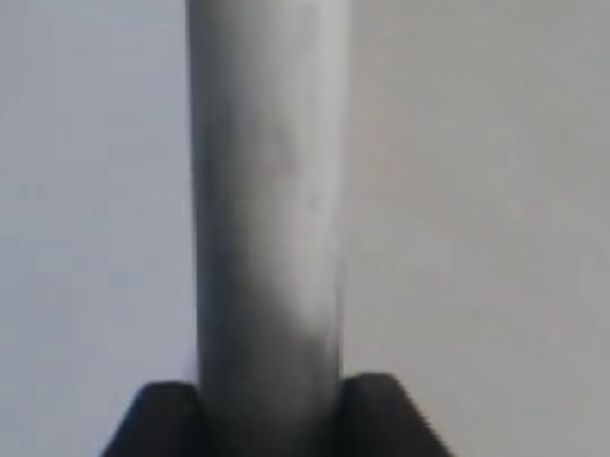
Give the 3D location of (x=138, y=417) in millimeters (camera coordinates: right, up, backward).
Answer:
(-16, -18, -108)

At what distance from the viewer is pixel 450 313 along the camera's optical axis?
0.345 meters

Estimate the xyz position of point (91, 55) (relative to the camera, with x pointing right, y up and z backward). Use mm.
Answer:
(-65, 53, -334)

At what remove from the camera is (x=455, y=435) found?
0.348 meters

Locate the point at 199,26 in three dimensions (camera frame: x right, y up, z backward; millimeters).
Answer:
(-9, 17, -91)

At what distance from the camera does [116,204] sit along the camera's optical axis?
0.339 metres

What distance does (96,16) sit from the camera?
33.3 centimetres

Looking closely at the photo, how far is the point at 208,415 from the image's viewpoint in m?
0.107

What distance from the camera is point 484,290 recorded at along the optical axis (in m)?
0.345

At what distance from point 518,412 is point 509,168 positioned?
7.4 centimetres

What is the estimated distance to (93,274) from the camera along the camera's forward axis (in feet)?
1.118

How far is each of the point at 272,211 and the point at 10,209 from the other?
0.849 feet

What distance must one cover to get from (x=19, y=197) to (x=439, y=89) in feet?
0.435

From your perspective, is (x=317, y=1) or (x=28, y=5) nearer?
(x=317, y=1)

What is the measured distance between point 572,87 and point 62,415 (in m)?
0.185

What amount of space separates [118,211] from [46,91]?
0.140ft

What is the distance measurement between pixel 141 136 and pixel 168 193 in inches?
0.76

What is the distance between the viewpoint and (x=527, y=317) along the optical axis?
345mm

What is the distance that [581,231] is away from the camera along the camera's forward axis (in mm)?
344

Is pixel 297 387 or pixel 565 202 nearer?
pixel 297 387
